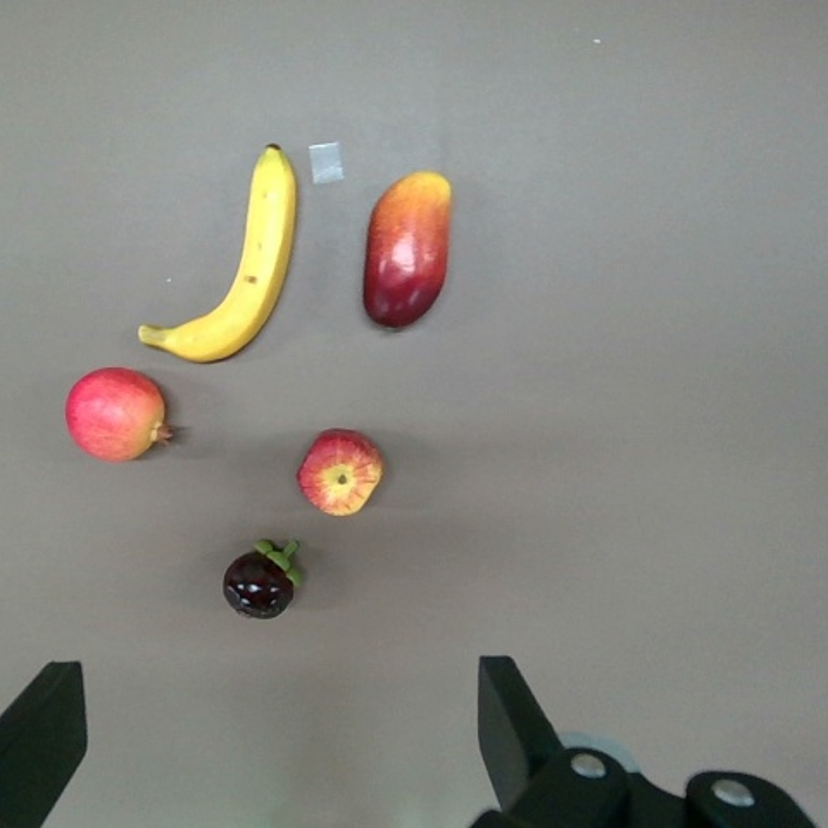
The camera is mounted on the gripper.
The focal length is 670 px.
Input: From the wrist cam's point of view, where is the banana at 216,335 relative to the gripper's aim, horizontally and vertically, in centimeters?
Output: Move 8 cm to the left and 10 cm up.
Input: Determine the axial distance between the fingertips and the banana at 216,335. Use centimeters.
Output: Estimated 39 cm.
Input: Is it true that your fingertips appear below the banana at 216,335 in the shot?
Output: Yes.
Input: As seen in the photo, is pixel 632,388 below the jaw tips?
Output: No.
